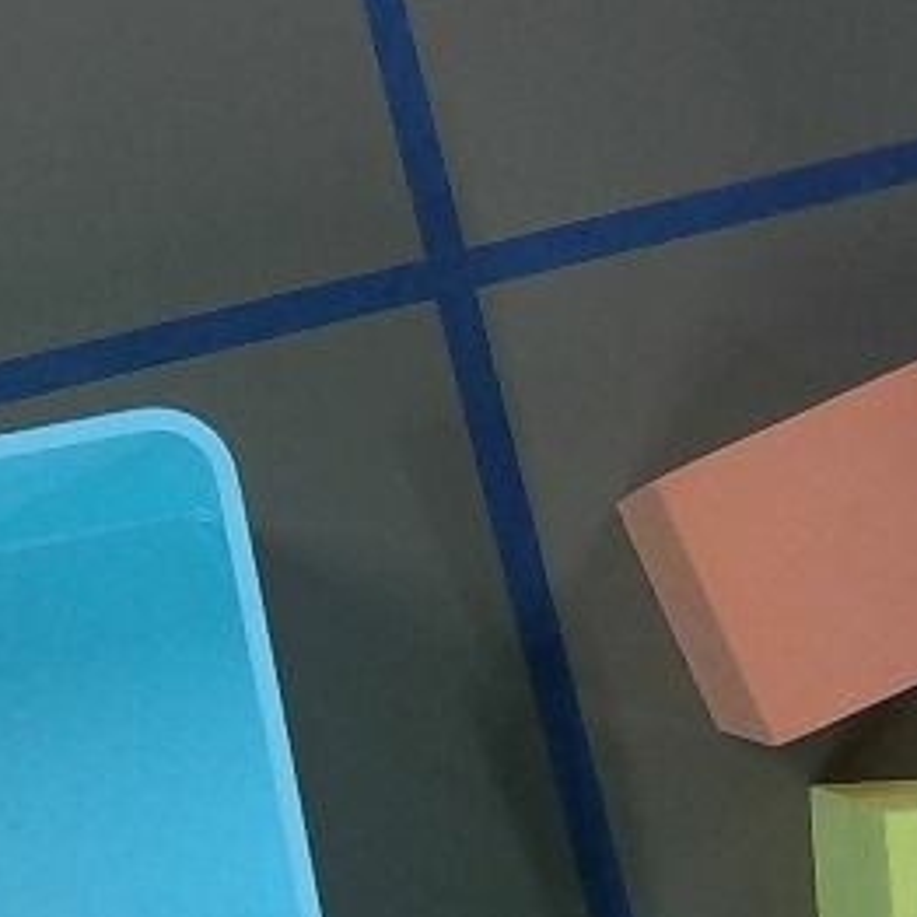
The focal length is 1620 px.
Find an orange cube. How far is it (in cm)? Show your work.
Pixel: (827, 558)
Edge pixels: (771, 430), (891, 690)
Size in pixels = √((891 − 771)² + (690 − 430)²) = 286 px
Physical size ≈ 5.9 cm
Depth = focal length × physical size / size in pixels = 1620 × 5.9 / 286 = 33.4 cm
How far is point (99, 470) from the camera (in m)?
0.323
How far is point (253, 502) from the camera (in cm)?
39.9
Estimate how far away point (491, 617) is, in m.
0.397
